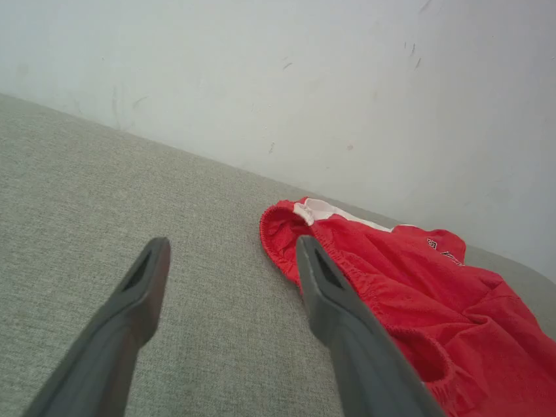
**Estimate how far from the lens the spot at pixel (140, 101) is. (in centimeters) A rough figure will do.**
Roughly 48 centimeters from the viewpoint.

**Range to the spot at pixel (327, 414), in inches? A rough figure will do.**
It's 7 inches away.

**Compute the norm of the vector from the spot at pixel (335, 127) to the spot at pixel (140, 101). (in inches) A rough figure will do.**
About 12 inches, straight-line.

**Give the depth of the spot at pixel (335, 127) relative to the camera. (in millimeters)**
About 536 millimeters.

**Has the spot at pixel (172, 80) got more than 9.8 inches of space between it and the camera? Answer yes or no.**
yes

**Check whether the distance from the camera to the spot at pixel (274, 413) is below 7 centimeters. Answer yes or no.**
no

